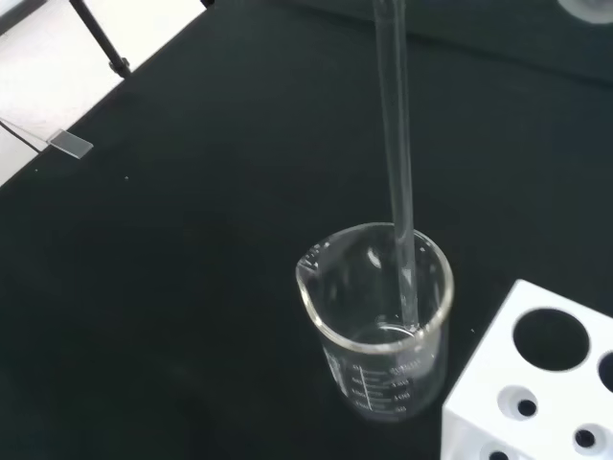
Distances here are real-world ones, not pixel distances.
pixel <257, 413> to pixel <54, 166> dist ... 29.6 centimetres
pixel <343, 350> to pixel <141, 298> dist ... 19.7 centimetres
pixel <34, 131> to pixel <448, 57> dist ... 157.3 centimetres
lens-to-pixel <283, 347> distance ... 35.9 centimetres
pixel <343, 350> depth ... 25.3 centimetres
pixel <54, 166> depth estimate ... 50.2 centimetres
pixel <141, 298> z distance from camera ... 40.1 centimetres
